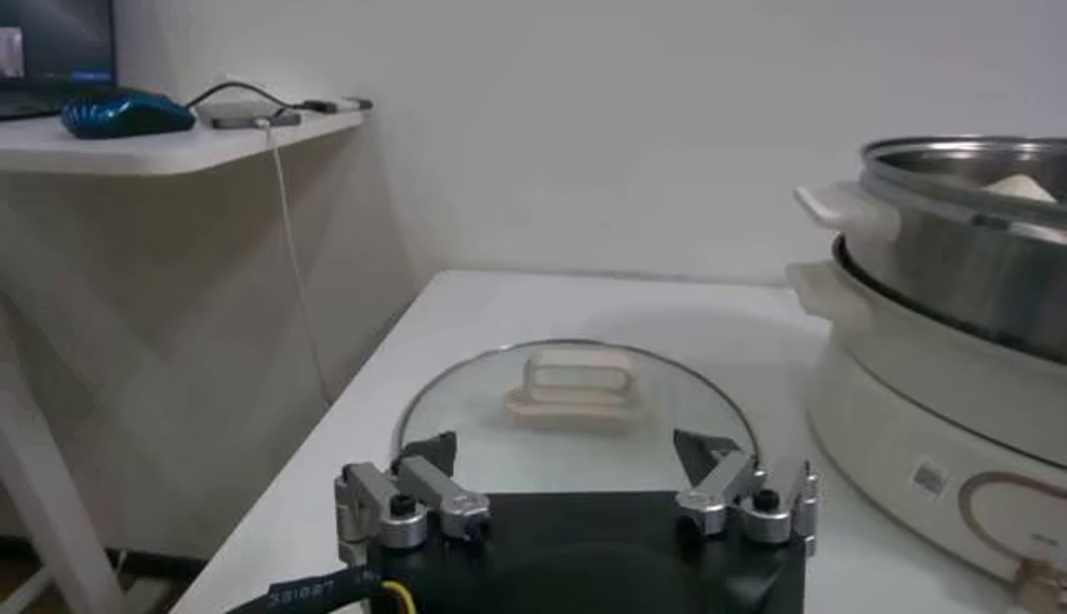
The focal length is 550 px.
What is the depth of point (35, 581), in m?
1.05
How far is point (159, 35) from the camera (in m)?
0.71
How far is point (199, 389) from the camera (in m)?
0.93
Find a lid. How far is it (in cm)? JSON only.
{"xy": [564, 412], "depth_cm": 42.0}
